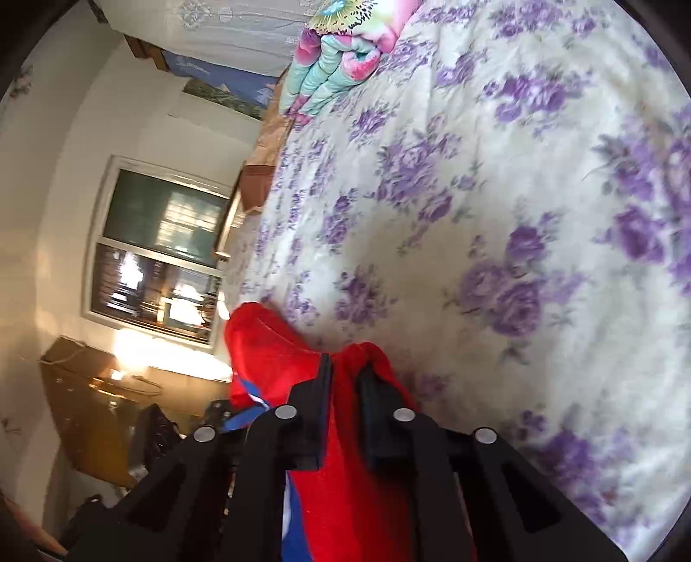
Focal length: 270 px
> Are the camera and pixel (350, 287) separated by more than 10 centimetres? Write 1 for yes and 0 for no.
1
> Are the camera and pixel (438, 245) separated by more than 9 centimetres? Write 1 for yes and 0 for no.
1
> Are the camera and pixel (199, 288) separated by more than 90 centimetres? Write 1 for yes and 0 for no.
1
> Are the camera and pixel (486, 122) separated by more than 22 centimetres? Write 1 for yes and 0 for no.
0
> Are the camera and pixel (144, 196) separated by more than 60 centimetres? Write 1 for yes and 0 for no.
1
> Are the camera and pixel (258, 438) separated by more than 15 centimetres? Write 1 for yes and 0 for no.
0
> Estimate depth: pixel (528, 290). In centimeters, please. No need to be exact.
Approx. 9 centimetres.
